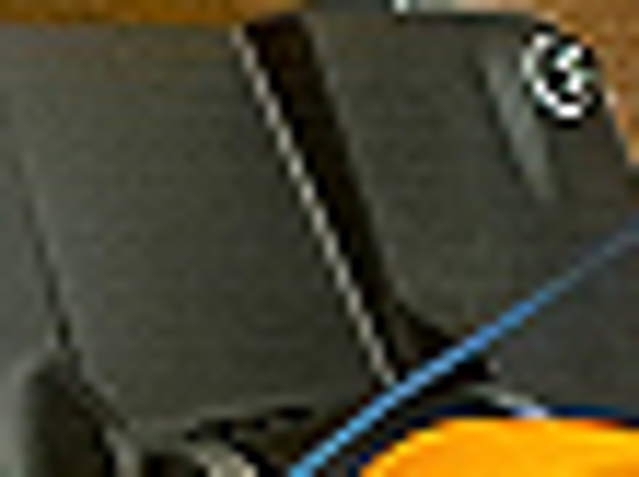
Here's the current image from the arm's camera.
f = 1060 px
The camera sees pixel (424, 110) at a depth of 0.63 metres.
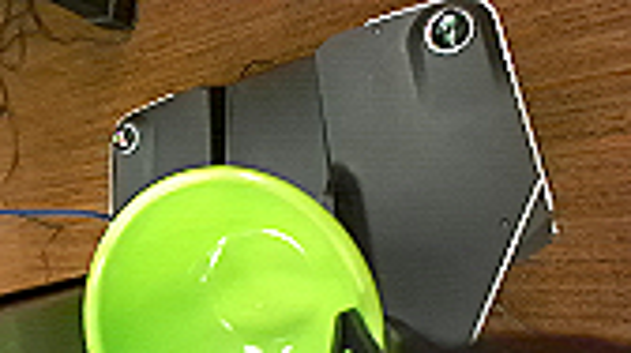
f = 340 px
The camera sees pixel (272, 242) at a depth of 0.16 metres.
